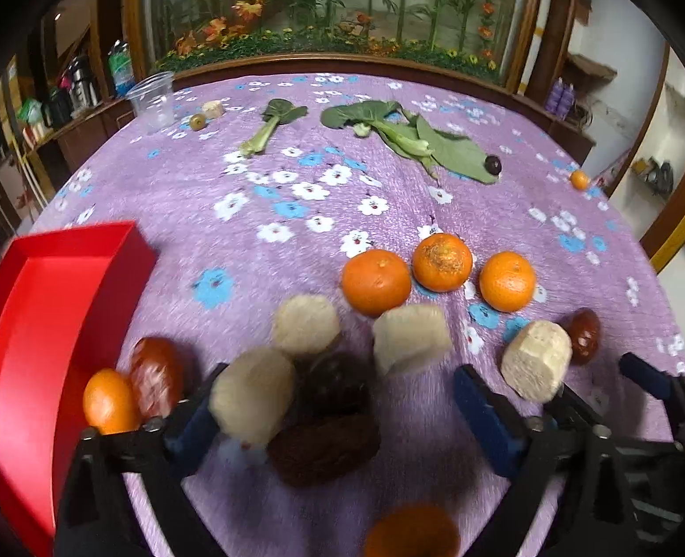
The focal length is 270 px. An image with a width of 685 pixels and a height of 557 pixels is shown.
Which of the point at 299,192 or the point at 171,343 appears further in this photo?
the point at 299,192

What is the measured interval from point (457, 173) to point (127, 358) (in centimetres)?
29.9

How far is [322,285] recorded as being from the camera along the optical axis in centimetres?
14.6

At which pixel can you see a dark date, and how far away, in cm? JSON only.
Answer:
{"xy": [324, 450], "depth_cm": 7.7}

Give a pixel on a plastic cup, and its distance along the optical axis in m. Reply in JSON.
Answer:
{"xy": [155, 104], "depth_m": 0.259}

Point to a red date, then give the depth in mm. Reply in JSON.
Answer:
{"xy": [155, 380], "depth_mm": 84}

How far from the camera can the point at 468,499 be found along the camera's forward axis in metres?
0.08

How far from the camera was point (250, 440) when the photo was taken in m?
0.08

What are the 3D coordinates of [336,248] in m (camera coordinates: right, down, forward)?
(-0.004, -0.018, 0.163)

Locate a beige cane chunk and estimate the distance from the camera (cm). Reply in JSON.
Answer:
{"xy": [254, 396], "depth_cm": 8.3}

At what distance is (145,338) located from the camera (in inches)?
3.69

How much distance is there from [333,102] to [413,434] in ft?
1.33

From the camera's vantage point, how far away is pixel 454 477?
0.292 ft

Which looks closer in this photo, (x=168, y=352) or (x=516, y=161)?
(x=168, y=352)

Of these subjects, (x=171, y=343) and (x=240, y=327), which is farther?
(x=240, y=327)

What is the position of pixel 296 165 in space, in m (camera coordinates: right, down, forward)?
(-0.039, -0.098, 0.218)

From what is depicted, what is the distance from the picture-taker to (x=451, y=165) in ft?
0.78

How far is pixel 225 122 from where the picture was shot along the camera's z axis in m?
0.29

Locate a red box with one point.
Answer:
(60, 309)

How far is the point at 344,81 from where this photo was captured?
41.7cm

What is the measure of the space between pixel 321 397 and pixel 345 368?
0.047 feet

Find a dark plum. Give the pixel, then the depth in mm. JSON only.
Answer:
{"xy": [333, 383], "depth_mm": 94}

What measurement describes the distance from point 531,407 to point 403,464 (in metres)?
0.08
